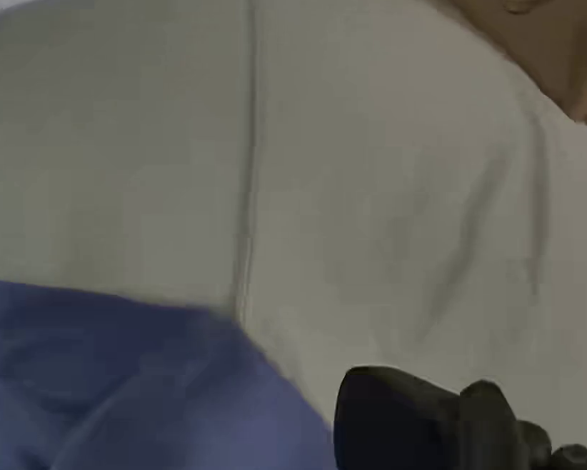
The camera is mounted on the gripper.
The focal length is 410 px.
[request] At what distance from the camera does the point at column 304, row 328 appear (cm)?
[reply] Approximately 25.1 cm
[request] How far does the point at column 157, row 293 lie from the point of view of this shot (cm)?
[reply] Approximately 25.5 cm
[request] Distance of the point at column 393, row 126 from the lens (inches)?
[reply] Approximately 14.3 in
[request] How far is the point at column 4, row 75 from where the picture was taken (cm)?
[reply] Approximately 42.0 cm
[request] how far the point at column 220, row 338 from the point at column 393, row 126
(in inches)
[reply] Approximately 9.6 in
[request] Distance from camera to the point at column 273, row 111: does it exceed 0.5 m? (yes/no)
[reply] No
